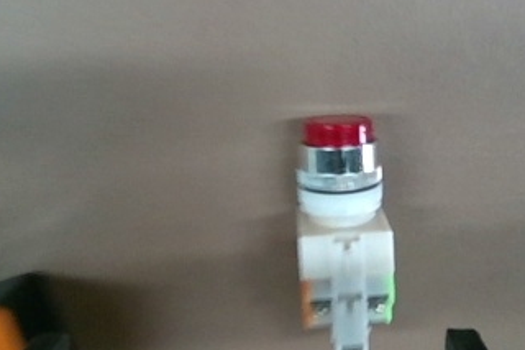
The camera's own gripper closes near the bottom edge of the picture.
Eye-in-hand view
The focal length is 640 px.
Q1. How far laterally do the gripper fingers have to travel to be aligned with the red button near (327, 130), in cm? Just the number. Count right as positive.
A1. 1.8

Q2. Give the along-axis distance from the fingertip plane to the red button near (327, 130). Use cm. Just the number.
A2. 4.8

